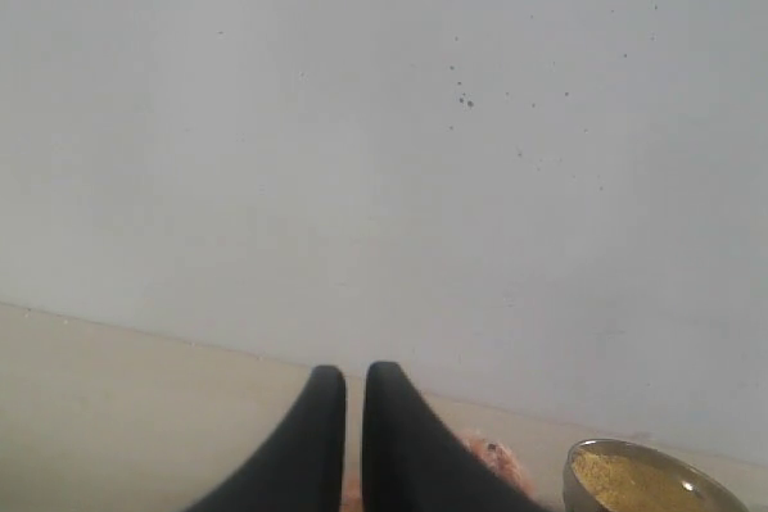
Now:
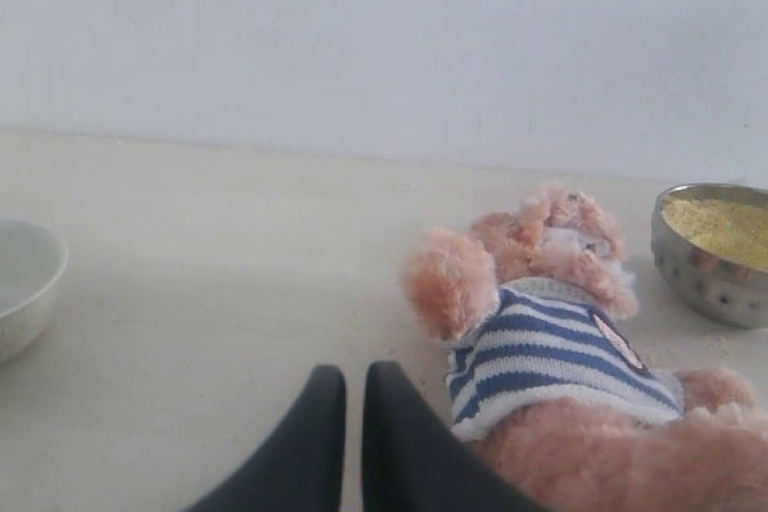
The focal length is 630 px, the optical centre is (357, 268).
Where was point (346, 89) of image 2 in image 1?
[296, 303]
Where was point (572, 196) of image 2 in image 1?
[491, 446]
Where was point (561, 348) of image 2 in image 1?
out of view
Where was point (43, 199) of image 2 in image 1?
out of view
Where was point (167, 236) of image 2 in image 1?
[95, 429]
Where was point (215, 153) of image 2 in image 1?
[160, 344]
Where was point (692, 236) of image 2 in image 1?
[600, 492]
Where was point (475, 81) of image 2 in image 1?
[414, 313]
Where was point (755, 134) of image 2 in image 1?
[657, 395]
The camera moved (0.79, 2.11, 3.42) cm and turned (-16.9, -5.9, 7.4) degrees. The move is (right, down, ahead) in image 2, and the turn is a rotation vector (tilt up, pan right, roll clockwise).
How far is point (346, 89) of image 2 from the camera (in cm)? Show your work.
Match in image 1: (296, 303)
Lens distortion: small
Corrected for the turn = (296, 303) rotated by (16.9, 5.9, -7.4) degrees = (353, 118)
Parallax in y = 118 - 89 = 29 px
Pixels from centre = 118 - 268 = -150 px
Depth = (focal length * move down - pixels from centre * move ahead) / parallax = (630 * 2.11 - (-150) * 3.42) / 29 = (1329.3 - (-513)) / 29 = 1842.3 / 29 = 63.5 cm
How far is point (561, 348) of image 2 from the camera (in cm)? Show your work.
Match in image 1: out of view, so can't triangulate
Depth ~ 29.7 cm
